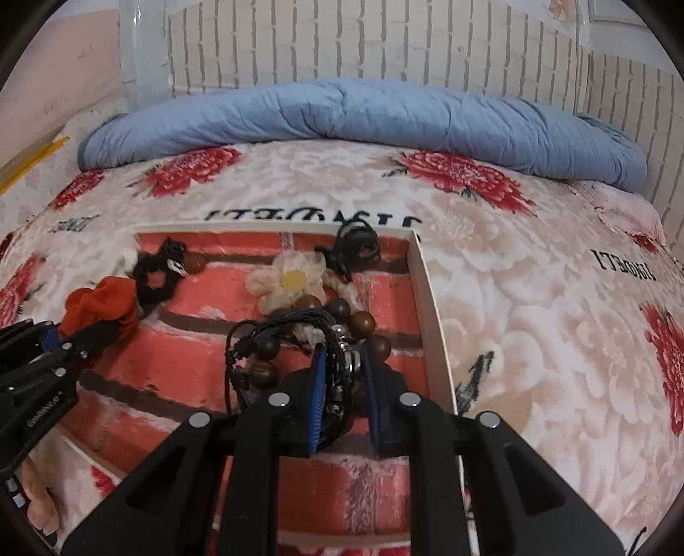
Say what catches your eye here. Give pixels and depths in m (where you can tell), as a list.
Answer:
- cream flower clip [293,281]: 0.200 m
- rolled blue quilt [363,115]: 0.505 m
- white brick-pattern wall [343,38]
- black scrunchie [156,274]: 0.229 m
- shallow white-walled tray [431,299]: 0.180 m
- black braided cord bracelet [299,328]

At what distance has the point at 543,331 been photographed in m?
0.187

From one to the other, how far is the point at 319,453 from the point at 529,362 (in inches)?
6.91

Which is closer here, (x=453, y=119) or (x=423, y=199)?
(x=423, y=199)

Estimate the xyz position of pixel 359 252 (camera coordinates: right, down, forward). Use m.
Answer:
(0.014, -0.022, 0.214)

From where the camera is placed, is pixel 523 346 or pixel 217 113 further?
pixel 217 113

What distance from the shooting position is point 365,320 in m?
0.177

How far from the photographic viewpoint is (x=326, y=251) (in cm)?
21.9

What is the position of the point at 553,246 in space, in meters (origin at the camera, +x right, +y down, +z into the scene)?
(0.300, -0.048, 0.284)

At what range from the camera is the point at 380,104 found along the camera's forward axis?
1.656 feet

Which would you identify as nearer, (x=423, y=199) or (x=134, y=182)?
(x=423, y=199)

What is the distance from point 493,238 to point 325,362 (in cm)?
27.3

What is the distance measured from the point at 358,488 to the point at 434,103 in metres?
0.703

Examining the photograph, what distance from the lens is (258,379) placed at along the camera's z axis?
0.492 feet

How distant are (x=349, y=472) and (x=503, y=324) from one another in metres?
0.173

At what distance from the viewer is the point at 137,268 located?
0.213m

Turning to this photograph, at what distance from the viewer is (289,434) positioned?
65 mm

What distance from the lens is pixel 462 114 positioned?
0.488 metres
